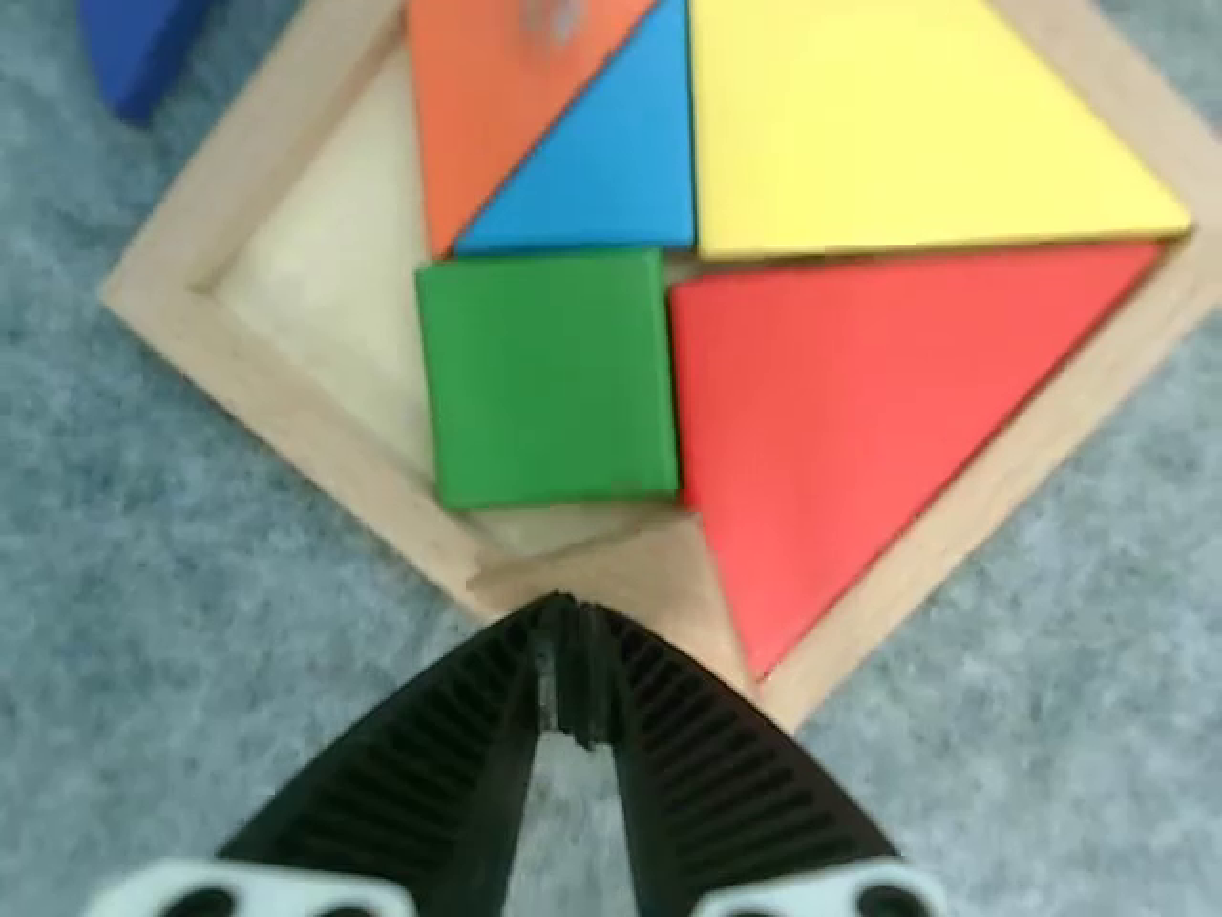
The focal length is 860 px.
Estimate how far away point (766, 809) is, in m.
0.086
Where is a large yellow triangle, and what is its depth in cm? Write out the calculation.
Location: (900, 113)
Endpoints: (696, 132), (1097, 116)
Size in pixels = √((1097 − 696)² + (132 − 116)²) = 401 px
Actual size ≈ 5.4 cm
Depth = focal length × actual size ÷ size in pixels = 860 × 5.4 ÷ 401 = 11.6 cm
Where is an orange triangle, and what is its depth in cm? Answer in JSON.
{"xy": [506, 98], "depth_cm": 11.8}
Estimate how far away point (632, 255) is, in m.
0.121
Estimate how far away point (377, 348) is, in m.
0.132
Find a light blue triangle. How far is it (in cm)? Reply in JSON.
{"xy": [602, 174], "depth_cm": 11.9}
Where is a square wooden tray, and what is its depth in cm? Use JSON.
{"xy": [182, 314], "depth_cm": 12.6}
